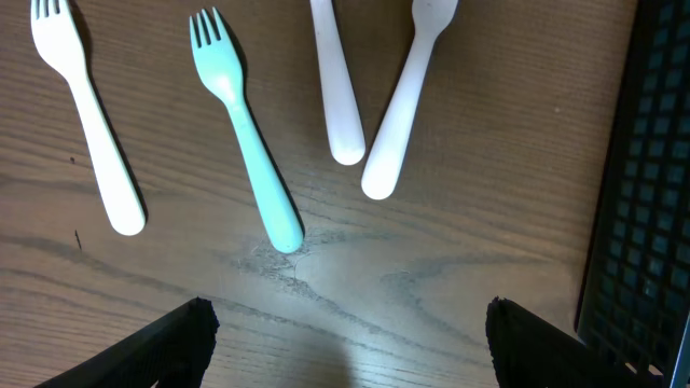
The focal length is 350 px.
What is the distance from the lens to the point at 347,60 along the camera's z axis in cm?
21.7

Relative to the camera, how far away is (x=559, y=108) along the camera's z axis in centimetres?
22.3

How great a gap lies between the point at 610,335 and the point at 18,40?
1.349 feet

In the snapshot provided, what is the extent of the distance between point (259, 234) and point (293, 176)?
0.153 feet

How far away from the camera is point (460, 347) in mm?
252

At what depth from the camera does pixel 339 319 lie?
24.8 cm

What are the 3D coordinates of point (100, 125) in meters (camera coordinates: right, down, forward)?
(-0.157, -0.044, 0.220)

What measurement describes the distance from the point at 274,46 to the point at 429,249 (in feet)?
0.54

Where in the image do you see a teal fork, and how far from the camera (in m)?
[246, 146], 0.221 m

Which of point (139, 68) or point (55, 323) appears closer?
point (139, 68)

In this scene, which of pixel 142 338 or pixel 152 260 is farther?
pixel 152 260

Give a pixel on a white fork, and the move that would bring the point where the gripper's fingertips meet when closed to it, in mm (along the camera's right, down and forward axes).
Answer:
[85, 124], offset (-165, -78, 124)

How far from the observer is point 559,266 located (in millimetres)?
241

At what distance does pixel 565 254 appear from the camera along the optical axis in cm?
24.0

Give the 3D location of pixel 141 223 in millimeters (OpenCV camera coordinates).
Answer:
(-137, 19, 232)

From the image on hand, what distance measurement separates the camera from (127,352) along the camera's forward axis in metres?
0.06

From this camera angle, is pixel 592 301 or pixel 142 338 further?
pixel 592 301

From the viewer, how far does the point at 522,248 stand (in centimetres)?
23.9

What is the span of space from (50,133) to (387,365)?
0.914 feet
